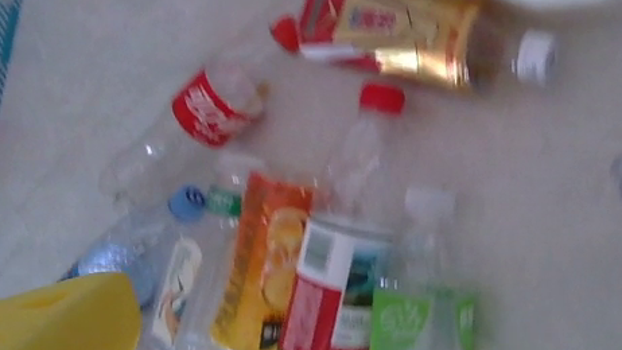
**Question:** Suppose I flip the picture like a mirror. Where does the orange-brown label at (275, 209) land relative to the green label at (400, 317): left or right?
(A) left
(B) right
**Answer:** (B) right

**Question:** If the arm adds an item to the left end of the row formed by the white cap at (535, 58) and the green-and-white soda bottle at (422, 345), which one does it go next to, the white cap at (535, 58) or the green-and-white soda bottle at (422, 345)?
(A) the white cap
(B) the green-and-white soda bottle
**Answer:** (B) the green-and-white soda bottle

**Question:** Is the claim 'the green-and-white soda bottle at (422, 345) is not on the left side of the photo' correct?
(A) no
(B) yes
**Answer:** (B) yes

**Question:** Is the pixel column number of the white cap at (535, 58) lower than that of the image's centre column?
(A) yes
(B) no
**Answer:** (B) no

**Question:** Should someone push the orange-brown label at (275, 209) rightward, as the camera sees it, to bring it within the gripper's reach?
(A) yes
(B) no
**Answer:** (A) yes

